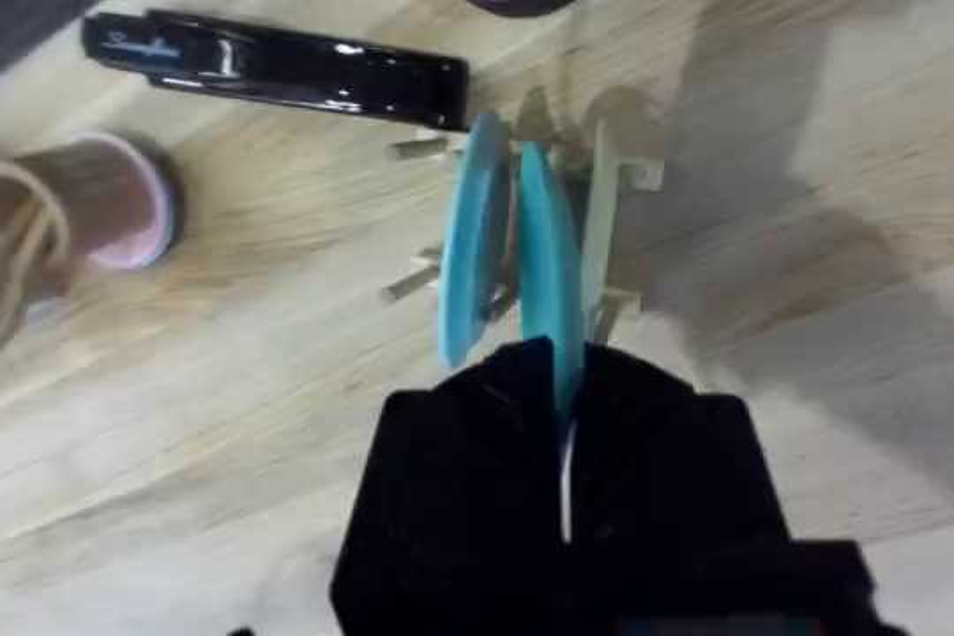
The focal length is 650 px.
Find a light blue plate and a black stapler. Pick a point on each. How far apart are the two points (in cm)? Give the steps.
Light blue plate: pixel (483, 202), depth ≈ 24.0 cm
Black stapler: pixel (200, 53), depth ≈ 30.2 cm
Difference across the image ≈ 16.1 cm
Depth difference = 30.2 − 24.0 = 6.2 cm
Straight-line distance = √(difference across the image² + depth difference²) = √(16.1² + 6.2²) = 17.3 cm
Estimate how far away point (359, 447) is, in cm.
41.0
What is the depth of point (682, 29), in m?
0.307
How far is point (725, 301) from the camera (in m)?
0.336
